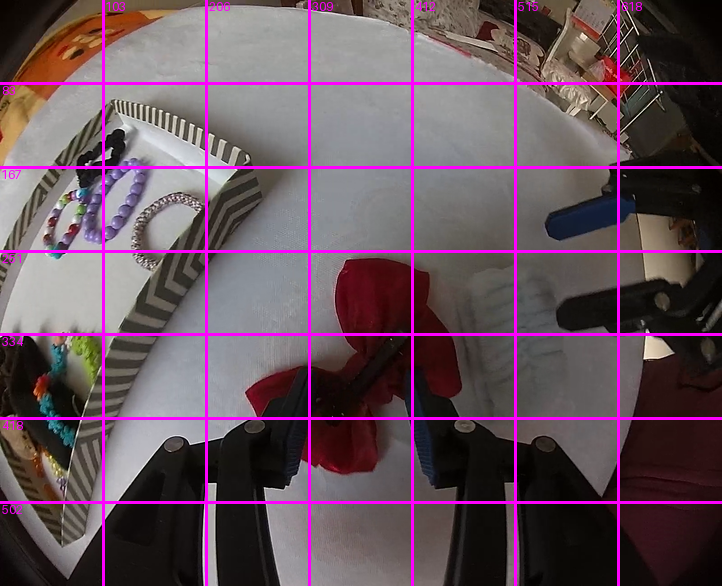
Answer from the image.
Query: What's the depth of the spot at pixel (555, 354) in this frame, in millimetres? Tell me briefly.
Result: 108 millimetres or so.
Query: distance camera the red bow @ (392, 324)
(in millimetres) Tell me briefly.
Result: 127 millimetres.
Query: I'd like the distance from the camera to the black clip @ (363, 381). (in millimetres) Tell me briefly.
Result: 114 millimetres or so.
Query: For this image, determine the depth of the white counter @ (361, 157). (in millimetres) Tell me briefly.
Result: That's 167 millimetres.
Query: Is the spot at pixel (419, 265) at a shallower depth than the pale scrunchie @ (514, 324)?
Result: No
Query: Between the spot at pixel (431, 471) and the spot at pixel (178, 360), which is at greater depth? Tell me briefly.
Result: The spot at pixel (178, 360) sits farther back.
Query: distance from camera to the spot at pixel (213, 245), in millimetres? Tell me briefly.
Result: Somewhere near 131 millimetres.
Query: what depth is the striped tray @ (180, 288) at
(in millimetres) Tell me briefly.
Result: 124 millimetres, roughly.
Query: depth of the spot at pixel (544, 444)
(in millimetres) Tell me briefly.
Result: Looks like 62 millimetres.
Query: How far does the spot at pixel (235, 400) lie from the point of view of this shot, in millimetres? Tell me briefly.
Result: 123 millimetres or so.
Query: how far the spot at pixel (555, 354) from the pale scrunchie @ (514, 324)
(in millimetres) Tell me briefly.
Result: About 27 millimetres apart.
